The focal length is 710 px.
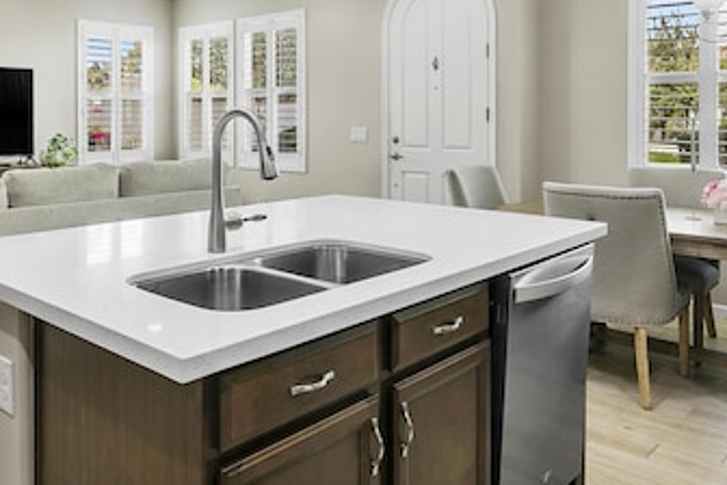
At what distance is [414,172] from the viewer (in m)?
6.08

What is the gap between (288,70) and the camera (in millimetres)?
6858

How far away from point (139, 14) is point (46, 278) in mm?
6799

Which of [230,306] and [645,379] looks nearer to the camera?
[230,306]

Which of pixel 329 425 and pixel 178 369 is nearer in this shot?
pixel 178 369

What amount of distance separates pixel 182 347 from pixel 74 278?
54cm

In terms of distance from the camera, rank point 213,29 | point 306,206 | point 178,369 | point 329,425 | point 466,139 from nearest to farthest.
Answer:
1. point 178,369
2. point 329,425
3. point 306,206
4. point 466,139
5. point 213,29

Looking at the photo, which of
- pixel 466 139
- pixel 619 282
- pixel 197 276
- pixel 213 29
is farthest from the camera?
pixel 213 29

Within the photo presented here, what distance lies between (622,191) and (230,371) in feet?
8.06

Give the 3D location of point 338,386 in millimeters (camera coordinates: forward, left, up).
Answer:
(1450, 56, -283)

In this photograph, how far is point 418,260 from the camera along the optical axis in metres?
1.91

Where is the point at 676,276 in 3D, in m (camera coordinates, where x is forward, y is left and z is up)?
(3.57, -1.44, -0.14)

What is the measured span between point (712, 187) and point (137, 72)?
5.97 meters

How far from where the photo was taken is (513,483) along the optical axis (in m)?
2.13

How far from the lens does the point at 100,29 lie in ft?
23.4

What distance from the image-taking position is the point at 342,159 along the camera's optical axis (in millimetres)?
6558

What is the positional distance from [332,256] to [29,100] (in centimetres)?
545

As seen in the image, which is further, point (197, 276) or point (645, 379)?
point (645, 379)

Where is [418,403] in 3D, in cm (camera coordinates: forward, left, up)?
(169, -12, -36)

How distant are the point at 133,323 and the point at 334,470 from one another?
1.71ft

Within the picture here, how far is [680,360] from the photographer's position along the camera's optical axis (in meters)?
3.81

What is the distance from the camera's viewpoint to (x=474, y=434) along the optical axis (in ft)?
6.38

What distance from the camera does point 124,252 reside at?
1823 millimetres
